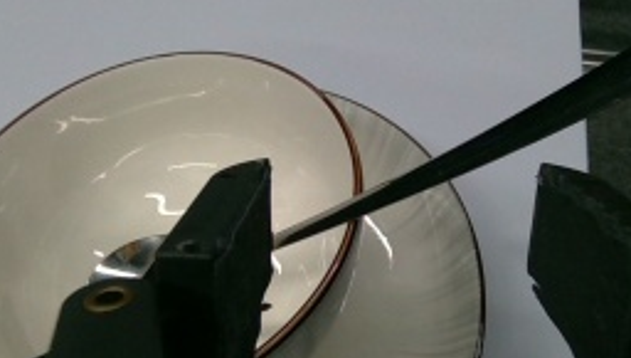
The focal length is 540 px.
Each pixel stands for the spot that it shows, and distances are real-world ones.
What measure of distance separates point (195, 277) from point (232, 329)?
1.1 cm

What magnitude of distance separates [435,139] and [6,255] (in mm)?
167

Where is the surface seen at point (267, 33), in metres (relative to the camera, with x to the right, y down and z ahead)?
(-0.026, -0.080, 0.296)

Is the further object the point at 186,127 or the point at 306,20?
the point at 306,20

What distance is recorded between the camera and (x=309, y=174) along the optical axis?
0.167 m

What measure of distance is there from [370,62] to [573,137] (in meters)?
0.103

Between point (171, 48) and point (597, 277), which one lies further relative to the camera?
point (171, 48)

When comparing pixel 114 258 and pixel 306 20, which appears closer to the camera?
pixel 114 258

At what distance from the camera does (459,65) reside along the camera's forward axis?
0.263m

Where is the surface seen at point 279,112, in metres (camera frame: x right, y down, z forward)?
(-0.011, -0.021, 0.171)

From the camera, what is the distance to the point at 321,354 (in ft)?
0.594

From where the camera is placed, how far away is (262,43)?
0.291 metres

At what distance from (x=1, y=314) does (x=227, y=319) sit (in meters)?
0.104

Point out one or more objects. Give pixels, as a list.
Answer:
- handle (516, 134)

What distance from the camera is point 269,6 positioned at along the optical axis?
310 mm

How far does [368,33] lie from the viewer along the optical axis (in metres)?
0.285

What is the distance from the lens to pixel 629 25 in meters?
1.268

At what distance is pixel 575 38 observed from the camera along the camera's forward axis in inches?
10.56
